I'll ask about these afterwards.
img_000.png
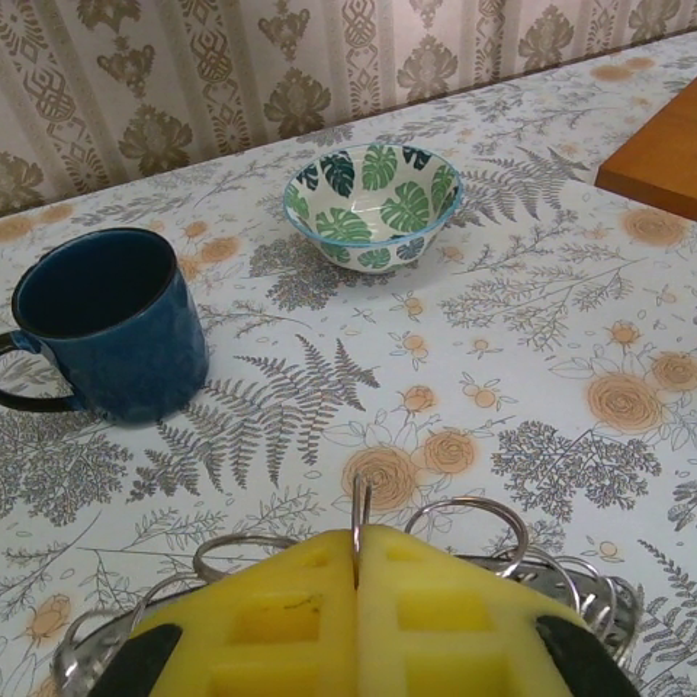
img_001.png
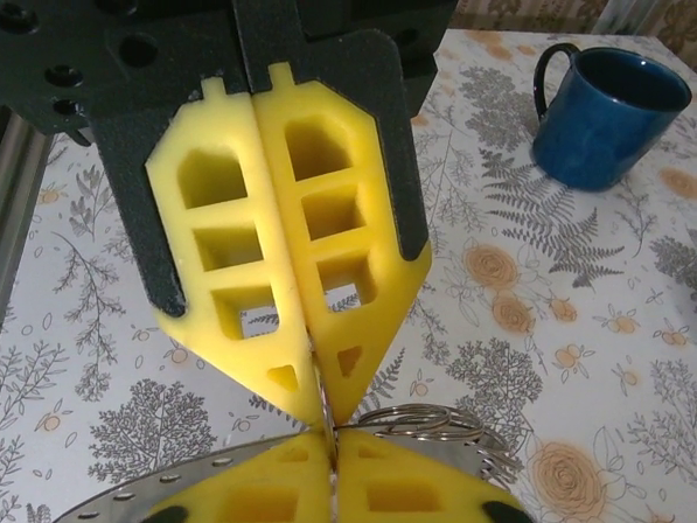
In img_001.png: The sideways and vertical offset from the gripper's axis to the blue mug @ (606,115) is 20.8 centimetres right and 4.1 centimetres up.
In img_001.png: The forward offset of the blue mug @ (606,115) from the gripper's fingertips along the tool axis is 28.3 centimetres.
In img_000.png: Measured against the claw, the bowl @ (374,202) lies right.
